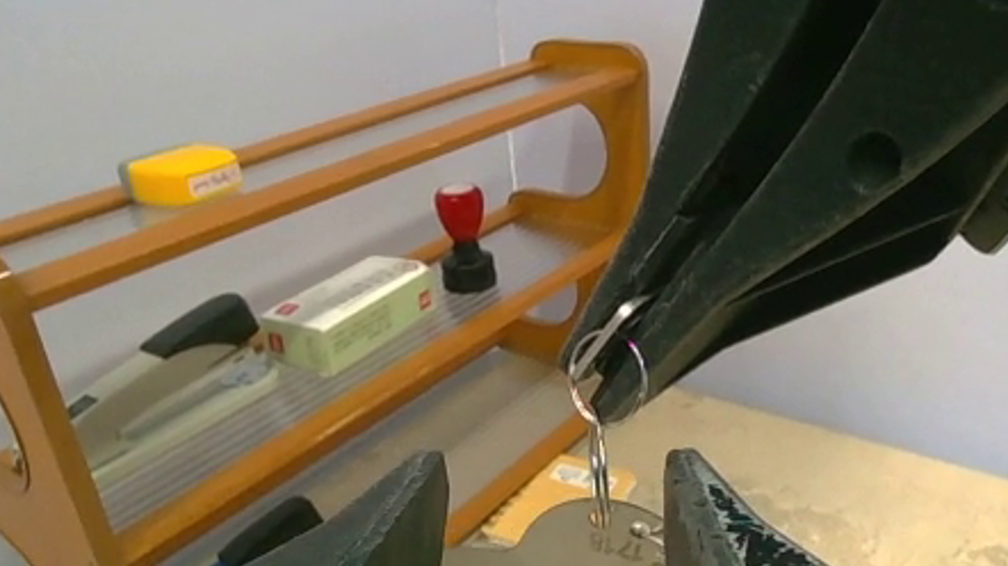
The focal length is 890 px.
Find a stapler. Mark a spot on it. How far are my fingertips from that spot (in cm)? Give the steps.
Where the fingertips would meet: pixel (552, 472), depth ≈ 14.8 cm
Stapler: pixel (197, 370), depth ≈ 51.2 cm
Forward = object depth − fingertip depth = 51.2 − 14.8 = 36.4 cm
Right of the fingertips ≈ -22.6 cm
Down from the fingertips ≈ 0.3 cm
Distance = √(forward² + right² + down²) = √(36.4² + (-22.6)² + 0.3²) = 42.8 cm
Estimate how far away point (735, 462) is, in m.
0.718
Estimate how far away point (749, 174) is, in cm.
14.4
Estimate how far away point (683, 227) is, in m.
0.151
